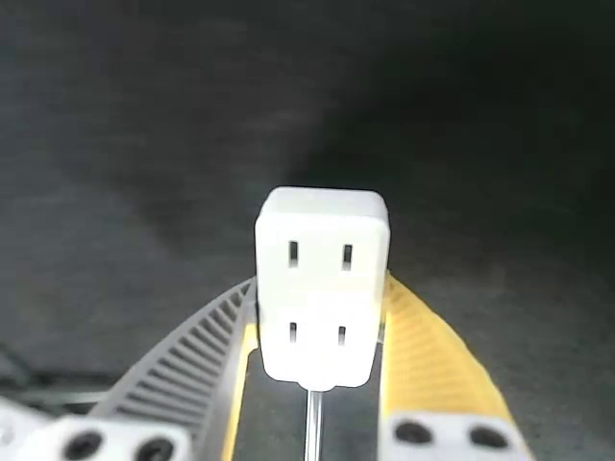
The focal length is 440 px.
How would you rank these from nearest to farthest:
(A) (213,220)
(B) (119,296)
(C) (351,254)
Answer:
1. (C) (351,254)
2. (A) (213,220)
3. (B) (119,296)

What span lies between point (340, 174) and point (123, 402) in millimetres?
87

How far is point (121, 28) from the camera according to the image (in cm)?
13.8

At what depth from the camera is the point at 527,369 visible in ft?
0.465

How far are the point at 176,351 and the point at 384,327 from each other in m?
0.055

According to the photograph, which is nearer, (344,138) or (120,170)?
(344,138)

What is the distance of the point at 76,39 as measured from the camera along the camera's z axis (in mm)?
144

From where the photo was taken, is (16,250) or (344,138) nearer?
(344,138)

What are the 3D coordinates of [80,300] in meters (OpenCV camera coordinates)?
(-0.090, 0.031, 0.183)

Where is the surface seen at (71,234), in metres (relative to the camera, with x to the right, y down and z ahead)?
(-0.088, 0.004, 0.172)

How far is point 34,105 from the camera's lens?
157mm

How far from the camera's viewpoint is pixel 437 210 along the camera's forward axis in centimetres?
13.2

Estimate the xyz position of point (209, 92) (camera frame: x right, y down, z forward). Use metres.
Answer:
(-0.028, -0.042, 0.138)

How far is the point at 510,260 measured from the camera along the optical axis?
131 mm

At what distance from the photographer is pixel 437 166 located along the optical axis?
128 millimetres

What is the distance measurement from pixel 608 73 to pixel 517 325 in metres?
0.076

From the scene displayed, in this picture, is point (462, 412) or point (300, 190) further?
point (300, 190)

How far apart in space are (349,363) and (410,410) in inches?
1.59

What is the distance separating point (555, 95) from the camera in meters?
0.114

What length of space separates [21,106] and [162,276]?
0.261ft

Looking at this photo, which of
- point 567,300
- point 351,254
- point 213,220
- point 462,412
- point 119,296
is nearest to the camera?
point 462,412

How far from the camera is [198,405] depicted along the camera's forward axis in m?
0.083
